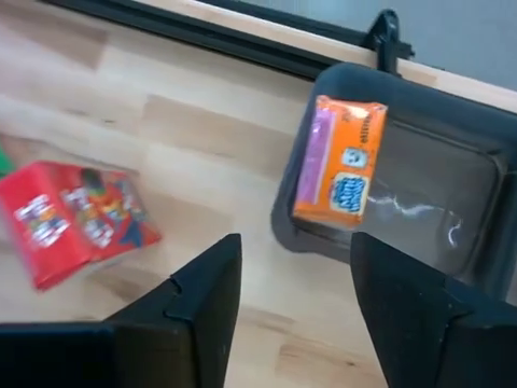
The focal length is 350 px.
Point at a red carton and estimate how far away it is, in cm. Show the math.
Location: (70, 206)
Opposite edges: (46, 161), (98, 262)
Apparent span = √((98 − 46)² + (262 − 161)²) = 114 px
Physical span ≈ 7.1 cm
Depth = focal length × physical span / apparent span = 350 × 7.1 / 114 = 21.8 cm
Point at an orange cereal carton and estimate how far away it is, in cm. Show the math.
Location: (348, 124)
Opposite edges: (326, 222), (352, 103)
Apparent span = √((352 − 326)² + (222 − 103)²) = 122 px
Physical span ≈ 6.9 cm
Depth = focal length × physical span / apparent span = 350 × 6.9 / 122 = 19.8 cm
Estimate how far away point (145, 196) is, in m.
0.33
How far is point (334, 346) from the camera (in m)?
0.33
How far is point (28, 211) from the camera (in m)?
0.21
